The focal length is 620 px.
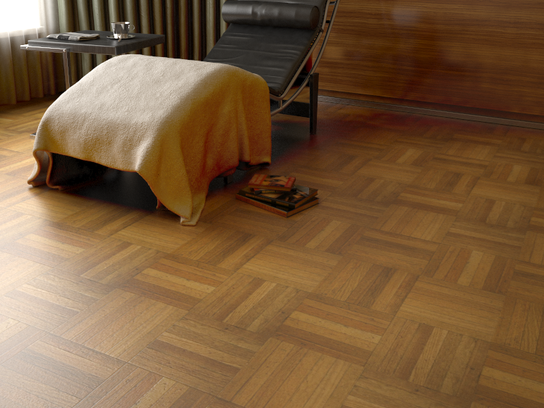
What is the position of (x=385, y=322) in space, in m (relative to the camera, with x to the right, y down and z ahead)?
(0.31, 0.32, 1.75)

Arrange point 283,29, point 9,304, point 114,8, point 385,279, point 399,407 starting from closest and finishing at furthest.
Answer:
point 399,407, point 9,304, point 385,279, point 283,29, point 114,8

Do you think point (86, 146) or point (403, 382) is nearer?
point (403, 382)

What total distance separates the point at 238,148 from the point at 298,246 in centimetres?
66

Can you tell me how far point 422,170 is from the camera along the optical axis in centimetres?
292

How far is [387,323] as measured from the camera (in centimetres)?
174

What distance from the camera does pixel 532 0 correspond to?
338 cm

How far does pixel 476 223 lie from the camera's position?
7.77ft

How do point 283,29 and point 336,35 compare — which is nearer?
point 283,29

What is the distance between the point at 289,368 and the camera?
1565 mm

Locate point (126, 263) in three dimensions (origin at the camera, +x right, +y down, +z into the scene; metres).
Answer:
(-0.47, 0.19, 2.05)

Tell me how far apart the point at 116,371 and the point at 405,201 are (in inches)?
55.9

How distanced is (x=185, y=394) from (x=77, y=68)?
319cm

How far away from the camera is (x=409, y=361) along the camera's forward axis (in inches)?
62.7

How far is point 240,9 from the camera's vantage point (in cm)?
341

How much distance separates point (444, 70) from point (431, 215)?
5.36ft

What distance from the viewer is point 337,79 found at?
4.09 m

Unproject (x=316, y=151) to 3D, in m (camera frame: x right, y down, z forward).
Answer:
(0.23, -0.27, 3.16)

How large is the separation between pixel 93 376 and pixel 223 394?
318 millimetres

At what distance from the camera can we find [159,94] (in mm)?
2410

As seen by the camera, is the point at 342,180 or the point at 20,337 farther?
the point at 342,180

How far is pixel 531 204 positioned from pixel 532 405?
50.4 inches

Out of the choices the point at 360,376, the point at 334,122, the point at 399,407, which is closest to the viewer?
the point at 399,407
